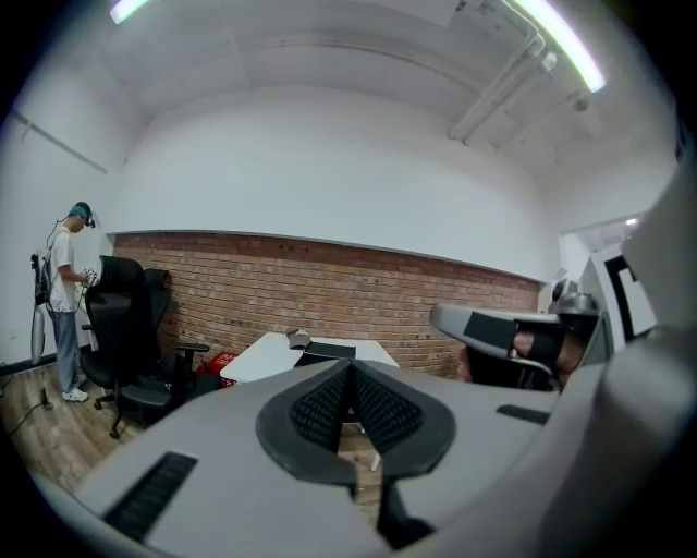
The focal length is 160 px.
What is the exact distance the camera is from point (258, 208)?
989mm

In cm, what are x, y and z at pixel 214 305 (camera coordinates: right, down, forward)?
(-103.8, 20.9, 104.8)

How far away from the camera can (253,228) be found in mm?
981

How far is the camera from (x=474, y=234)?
121.1 centimetres

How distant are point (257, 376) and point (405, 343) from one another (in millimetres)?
1074

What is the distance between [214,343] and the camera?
3.377ft

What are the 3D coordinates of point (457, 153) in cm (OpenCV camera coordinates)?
(109.3, -126.3, 123.1)

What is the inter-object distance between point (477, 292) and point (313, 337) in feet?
5.08

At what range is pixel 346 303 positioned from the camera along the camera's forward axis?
118.3 cm

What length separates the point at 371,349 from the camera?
3.334ft

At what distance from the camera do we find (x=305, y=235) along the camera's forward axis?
102.6 cm

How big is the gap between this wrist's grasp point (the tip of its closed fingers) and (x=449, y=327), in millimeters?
74

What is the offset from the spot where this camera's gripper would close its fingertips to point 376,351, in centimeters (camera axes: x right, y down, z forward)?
(16.3, 40.7, 87.0)

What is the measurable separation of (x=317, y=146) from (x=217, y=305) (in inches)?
56.85

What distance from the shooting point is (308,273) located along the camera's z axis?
1.16 meters

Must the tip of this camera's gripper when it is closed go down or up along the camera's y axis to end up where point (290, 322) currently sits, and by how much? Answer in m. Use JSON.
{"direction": "down", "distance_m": 0.259}

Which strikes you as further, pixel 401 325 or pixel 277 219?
pixel 401 325

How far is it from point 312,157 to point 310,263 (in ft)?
2.62

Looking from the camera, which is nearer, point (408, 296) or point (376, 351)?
point (376, 351)

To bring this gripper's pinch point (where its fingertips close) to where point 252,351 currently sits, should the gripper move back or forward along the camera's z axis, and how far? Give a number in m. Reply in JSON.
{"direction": "forward", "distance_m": 0.647}

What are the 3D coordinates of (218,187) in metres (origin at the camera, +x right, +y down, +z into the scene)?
(-0.984, -0.684, 0.951)

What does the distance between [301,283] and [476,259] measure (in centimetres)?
145.5

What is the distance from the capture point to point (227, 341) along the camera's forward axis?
104.8 centimetres

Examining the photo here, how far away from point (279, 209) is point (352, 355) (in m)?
1.00

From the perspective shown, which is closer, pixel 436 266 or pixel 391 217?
pixel 391 217
